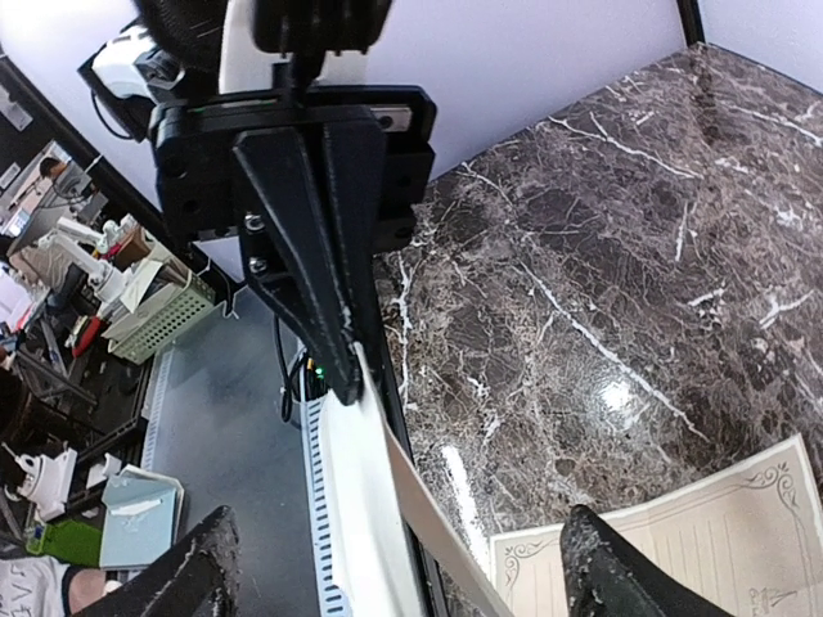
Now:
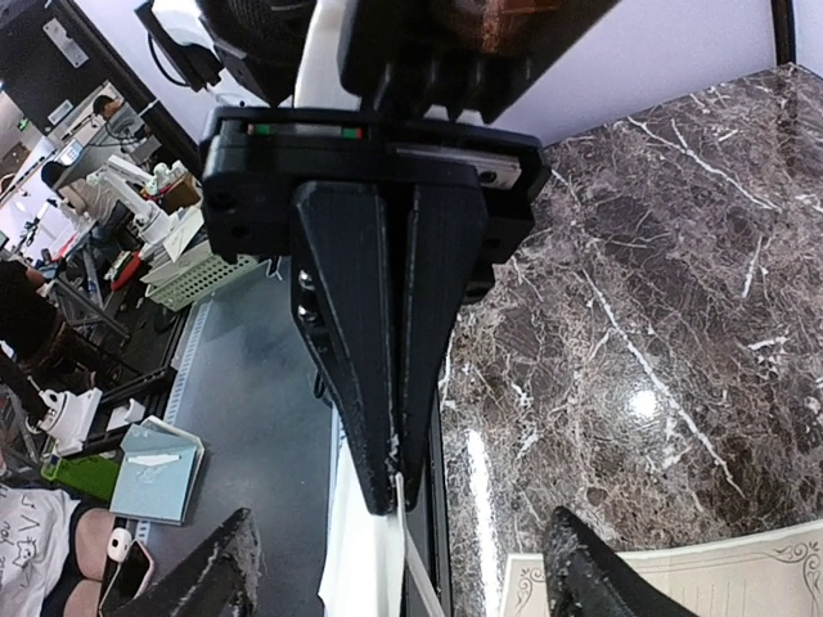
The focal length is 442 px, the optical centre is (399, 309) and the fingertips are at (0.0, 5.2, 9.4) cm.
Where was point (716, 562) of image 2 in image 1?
[693, 504]
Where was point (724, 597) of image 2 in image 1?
[707, 534]
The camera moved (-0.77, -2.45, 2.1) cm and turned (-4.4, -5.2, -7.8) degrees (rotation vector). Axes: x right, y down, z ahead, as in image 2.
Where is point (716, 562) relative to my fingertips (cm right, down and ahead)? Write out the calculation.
In image 1: (693, 504)
Lens distortion: too large to triangulate
Depth ≈ 20.6 cm
Right of the camera ≈ 21.0 cm
Down from the camera ≈ 16.7 cm
Offset = (right, down, depth) - fingertips = (21.0, 16.7, 20.6) - (0.0, 5.2, 9.4) = (21.0, 11.5, 11.2) cm
Between the fingers? no
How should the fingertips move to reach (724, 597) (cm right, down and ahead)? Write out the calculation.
In image 1: (707, 534)
Lens distortion: too large to triangulate
Depth ≈ 18.7 cm
Right of the camera ≈ 20.9 cm
Down from the camera ≈ 18.5 cm
Offset = (right, down, depth) - fingertips = (20.9, 18.5, 18.7) - (0.0, 5.2, 9.4) = (20.9, 13.3, 9.3) cm
Between the fingers? no
